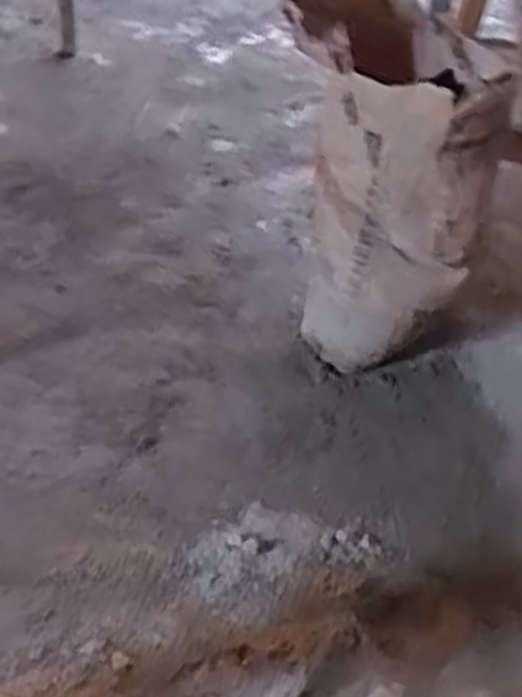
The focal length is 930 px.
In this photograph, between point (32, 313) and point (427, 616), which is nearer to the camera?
point (427, 616)

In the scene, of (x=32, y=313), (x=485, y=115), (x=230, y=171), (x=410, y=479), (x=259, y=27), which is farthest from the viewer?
(x=259, y=27)

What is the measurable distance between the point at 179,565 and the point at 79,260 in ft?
2.262

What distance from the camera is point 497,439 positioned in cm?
151.1

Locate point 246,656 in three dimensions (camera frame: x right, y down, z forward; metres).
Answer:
(-0.018, 0.387, 1.142)

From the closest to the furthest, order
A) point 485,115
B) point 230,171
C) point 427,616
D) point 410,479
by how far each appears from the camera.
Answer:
point 427,616, point 485,115, point 410,479, point 230,171

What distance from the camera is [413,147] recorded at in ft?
4.433

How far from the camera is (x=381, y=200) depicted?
1.448 m

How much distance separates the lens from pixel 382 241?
1523mm

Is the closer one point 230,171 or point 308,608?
point 308,608

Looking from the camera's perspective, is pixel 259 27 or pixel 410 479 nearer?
pixel 410 479

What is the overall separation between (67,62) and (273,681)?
1762mm

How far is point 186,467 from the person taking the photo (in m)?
1.438

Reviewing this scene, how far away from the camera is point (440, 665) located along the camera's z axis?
119.6 cm

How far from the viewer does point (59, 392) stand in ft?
5.051

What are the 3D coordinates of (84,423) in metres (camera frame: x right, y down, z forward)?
(-0.280, 0.119, 1.484)

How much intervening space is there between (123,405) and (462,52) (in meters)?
0.743

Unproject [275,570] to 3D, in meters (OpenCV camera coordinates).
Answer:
(0.020, 0.314, 1.297)

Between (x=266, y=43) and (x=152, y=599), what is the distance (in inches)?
61.84

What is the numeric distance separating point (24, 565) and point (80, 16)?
164.2cm

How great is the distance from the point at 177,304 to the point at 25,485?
0.474 m

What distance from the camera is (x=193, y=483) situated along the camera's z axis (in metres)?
1.419

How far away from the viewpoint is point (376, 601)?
121.8 centimetres
